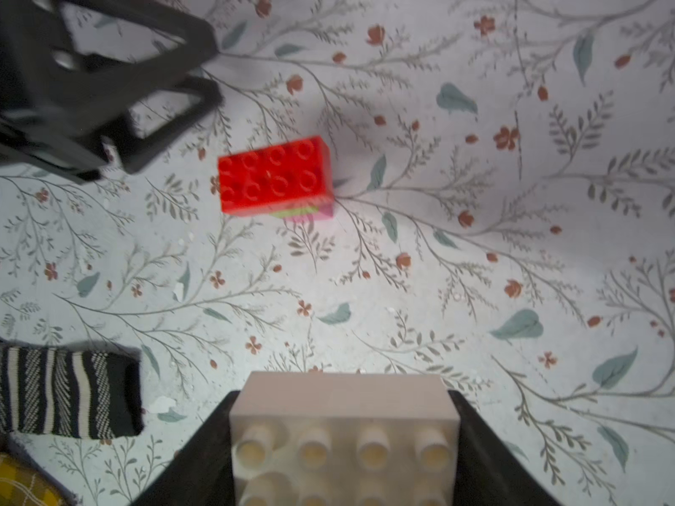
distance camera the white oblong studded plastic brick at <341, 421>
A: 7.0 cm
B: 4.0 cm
A
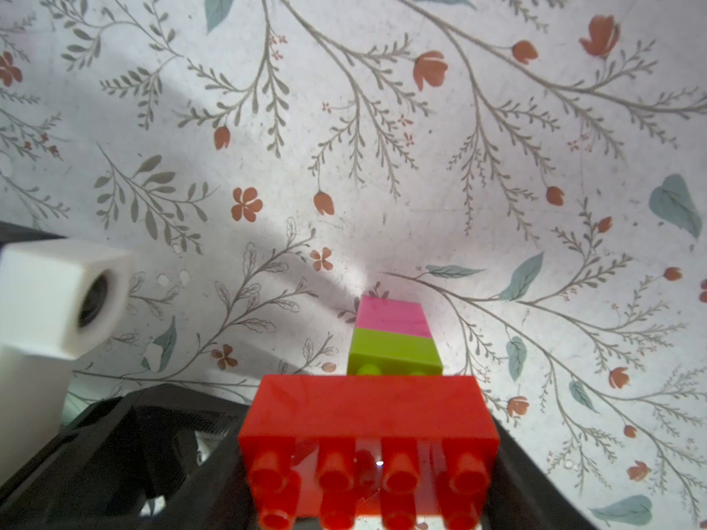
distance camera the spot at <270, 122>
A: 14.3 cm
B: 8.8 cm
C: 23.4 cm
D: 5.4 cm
A
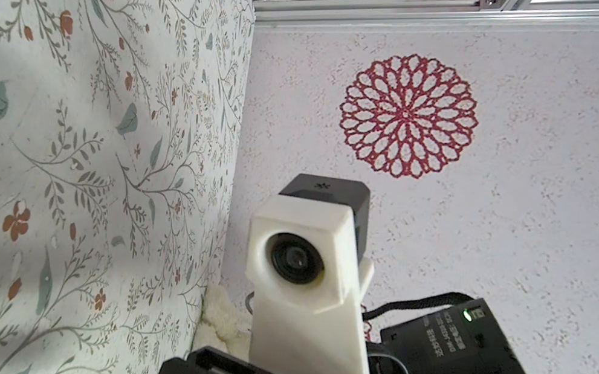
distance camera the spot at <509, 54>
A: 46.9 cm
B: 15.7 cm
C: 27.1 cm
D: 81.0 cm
D
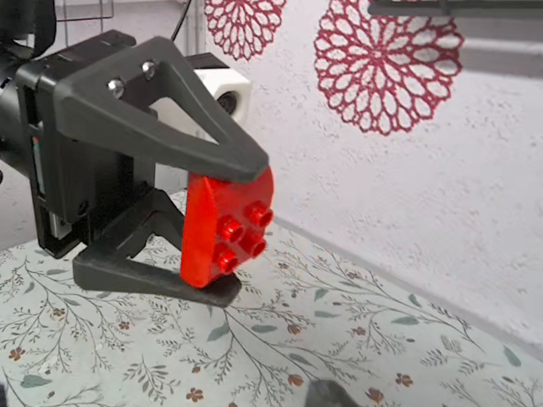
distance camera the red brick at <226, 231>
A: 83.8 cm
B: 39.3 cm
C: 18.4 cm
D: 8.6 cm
C
